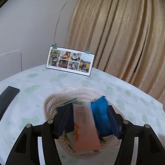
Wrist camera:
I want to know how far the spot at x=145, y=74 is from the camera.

26.0 inches

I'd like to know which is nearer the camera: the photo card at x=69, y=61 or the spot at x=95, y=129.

the spot at x=95, y=129

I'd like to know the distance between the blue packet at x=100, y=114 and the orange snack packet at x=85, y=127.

2.3 inches

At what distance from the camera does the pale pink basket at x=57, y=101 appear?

7.4 inches

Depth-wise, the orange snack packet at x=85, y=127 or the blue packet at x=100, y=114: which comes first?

the orange snack packet

